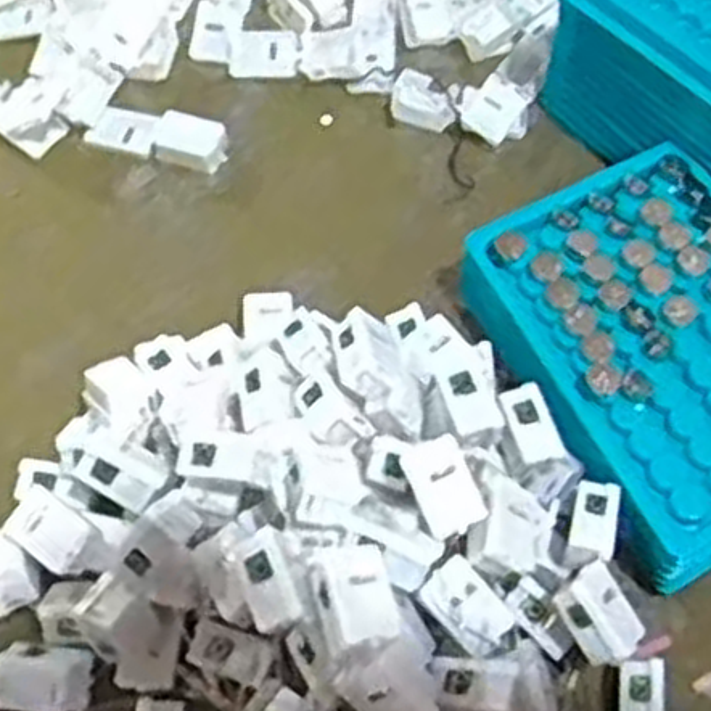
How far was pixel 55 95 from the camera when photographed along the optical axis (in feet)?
1.521

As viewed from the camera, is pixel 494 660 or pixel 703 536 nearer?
pixel 494 660

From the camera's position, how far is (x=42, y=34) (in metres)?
0.479

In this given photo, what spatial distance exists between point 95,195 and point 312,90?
97mm

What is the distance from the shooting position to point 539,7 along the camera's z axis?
475 mm

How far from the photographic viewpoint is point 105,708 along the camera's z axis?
365 millimetres

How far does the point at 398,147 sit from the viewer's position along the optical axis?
18.28 inches

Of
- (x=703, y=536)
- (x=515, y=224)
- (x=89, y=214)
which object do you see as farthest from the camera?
(x=89, y=214)

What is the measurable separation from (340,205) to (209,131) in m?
0.059

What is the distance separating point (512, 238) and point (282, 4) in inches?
6.36

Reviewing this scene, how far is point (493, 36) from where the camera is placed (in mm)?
479

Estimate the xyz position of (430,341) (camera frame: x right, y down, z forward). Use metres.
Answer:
(0.026, -0.005, 0.392)

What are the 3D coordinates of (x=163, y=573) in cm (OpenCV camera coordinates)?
(-5.6, 6.4, 35.7)

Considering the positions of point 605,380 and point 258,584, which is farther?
point 605,380

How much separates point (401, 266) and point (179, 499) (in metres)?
0.135

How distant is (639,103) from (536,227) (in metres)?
0.068

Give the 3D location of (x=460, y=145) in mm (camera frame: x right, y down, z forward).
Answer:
(43, -85, 460)

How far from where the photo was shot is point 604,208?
0.407 metres

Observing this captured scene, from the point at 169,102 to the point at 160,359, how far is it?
133 mm

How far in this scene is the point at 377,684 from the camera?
312 millimetres

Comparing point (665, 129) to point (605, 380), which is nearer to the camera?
point (605, 380)

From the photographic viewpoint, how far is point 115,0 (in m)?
0.476

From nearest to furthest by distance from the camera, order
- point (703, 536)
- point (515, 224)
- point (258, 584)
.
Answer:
1. point (258, 584)
2. point (703, 536)
3. point (515, 224)
